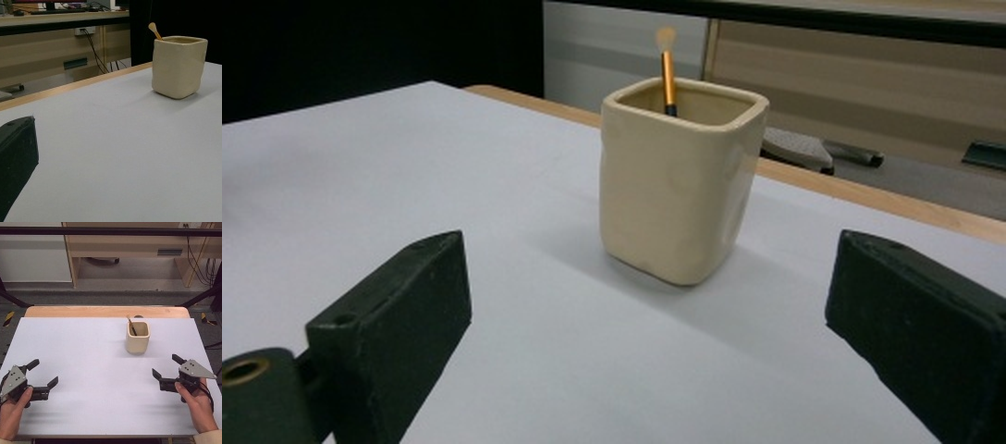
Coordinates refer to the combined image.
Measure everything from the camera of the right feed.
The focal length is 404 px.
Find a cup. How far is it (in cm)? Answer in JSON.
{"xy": [678, 182], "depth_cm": 21.0}
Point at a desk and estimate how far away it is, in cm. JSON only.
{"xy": [407, 167], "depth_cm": 38.7}
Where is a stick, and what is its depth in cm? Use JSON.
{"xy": [669, 75], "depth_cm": 26.0}
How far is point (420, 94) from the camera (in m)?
0.584
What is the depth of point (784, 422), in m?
0.181
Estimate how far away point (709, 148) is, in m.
0.196
